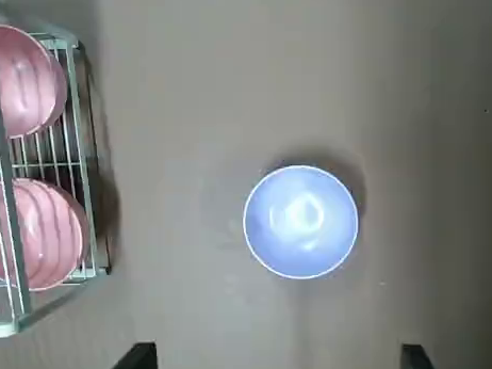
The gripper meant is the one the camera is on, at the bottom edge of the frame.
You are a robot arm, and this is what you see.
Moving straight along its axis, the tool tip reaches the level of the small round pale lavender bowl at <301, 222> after 14 inches.
